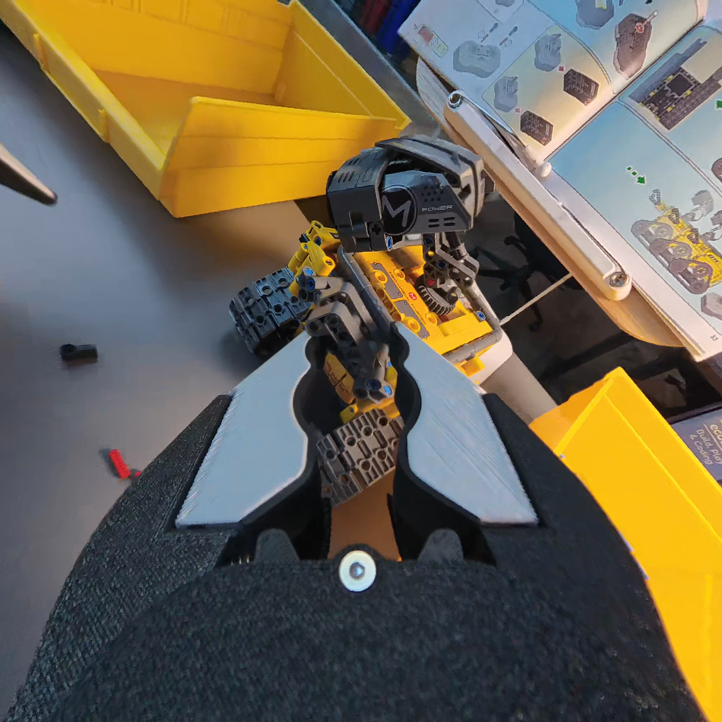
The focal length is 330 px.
Of the point at x=215, y=449 and the point at x=676, y=344, the shallower in depth is the point at x=215, y=449.
Relative to the camera, the point at x=609, y=12 sits at a depth of 21.9 centimeters.
Seen from the camera, the point at x=653, y=119 lies at a depth of 22.5 centimeters.
From where the picture was taken, the point at x=427, y=213 is about 14.1 centimeters away.
In the comparison between the point at x=223, y=380 and the point at x=411, y=109, the closer to the camera is the point at x=223, y=380.
